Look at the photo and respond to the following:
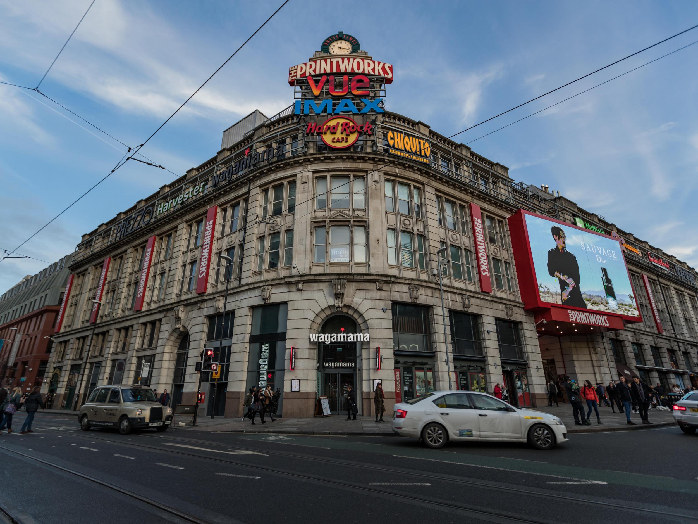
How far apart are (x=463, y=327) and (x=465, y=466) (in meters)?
18.6

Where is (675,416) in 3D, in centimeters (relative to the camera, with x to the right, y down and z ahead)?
(1261, 597, 1388)

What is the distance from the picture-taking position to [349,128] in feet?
84.0

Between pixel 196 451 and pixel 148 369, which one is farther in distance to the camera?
pixel 148 369

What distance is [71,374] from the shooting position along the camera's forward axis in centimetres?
4059

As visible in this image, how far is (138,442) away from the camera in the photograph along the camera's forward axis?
11.8 metres

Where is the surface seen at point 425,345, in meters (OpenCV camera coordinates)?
(4.93, 5.35, 23.20)

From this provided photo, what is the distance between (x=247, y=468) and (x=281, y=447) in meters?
3.41

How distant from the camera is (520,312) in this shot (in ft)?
95.3

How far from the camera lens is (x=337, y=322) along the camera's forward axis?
22.7m

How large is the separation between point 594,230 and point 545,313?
765 inches

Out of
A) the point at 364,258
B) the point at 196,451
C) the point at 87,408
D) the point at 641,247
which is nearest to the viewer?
the point at 196,451

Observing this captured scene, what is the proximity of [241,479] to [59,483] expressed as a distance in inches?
125

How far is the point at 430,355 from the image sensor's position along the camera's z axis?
22.8 m

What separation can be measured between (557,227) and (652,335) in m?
21.6

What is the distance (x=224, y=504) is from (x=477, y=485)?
4.22 meters

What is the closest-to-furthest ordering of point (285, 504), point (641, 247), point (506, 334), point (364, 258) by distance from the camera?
point (285, 504) < point (364, 258) < point (506, 334) < point (641, 247)

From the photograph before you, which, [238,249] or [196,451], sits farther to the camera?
[238,249]

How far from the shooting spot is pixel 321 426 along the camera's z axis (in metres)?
16.8

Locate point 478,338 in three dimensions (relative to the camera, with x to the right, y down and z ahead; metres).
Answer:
(9.39, 5.56, 26.14)

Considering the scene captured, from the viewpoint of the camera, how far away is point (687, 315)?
50.0 metres

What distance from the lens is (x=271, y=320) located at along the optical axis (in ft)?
76.8
